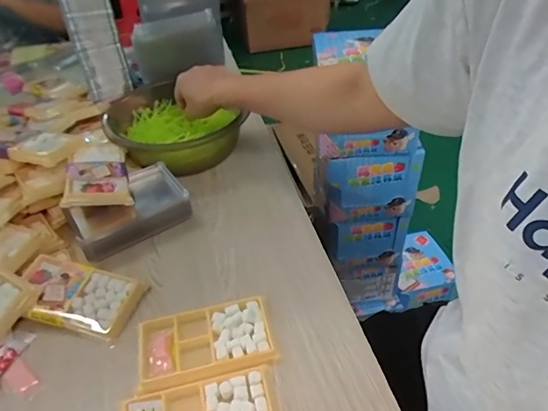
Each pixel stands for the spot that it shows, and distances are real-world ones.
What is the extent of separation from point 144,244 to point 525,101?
450mm

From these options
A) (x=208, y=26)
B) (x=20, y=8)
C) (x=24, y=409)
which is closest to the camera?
(x=24, y=409)

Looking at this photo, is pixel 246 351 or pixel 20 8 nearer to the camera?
pixel 246 351

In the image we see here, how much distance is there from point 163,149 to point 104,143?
101 millimetres

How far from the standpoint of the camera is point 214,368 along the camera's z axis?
40.0 centimetres

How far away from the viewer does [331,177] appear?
2.214 ft

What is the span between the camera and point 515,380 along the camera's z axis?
236mm

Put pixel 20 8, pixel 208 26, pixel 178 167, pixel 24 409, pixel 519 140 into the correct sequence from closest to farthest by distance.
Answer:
1. pixel 519 140
2. pixel 24 409
3. pixel 178 167
4. pixel 208 26
5. pixel 20 8

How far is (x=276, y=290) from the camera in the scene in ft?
1.579

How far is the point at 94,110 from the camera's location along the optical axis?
2.271 ft

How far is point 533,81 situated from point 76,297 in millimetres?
452

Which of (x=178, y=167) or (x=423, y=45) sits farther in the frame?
(x=178, y=167)

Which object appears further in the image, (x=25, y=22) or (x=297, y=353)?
(x=25, y=22)

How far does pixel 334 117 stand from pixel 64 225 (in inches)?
14.69

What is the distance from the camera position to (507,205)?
22.4 centimetres

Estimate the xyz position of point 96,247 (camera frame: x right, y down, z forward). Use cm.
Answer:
(-21.3, 5.0, 51.1)

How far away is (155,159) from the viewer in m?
0.593

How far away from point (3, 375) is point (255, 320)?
0.251 metres

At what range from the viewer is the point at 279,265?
51.0cm

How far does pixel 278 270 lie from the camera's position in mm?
504

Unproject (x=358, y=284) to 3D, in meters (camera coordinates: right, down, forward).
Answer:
(0.172, 0.161, 0.865)

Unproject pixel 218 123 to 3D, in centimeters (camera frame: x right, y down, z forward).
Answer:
(-9.4, -13.9, 72.5)

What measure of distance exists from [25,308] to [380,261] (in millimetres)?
578
